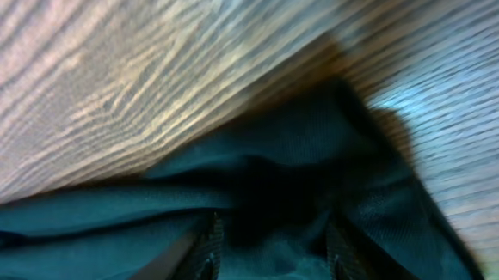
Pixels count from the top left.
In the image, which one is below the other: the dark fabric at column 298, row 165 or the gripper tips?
The gripper tips.
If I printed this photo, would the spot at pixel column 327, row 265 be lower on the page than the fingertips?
Yes.
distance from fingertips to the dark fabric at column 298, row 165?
26 millimeters.
